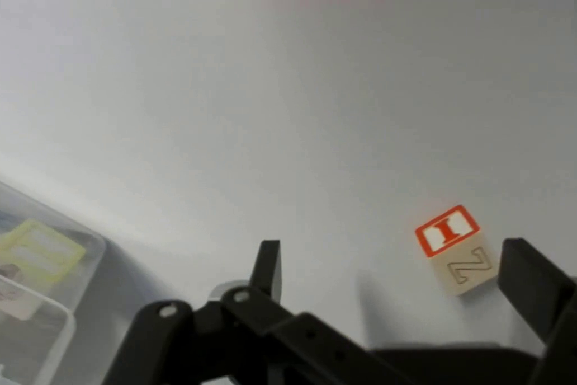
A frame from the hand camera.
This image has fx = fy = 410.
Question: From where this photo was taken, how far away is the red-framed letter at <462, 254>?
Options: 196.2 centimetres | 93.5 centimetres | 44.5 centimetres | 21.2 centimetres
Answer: 21.2 centimetres

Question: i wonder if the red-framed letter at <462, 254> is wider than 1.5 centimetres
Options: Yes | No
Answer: Yes

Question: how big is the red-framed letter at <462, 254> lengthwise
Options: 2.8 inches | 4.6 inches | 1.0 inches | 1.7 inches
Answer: 1.7 inches

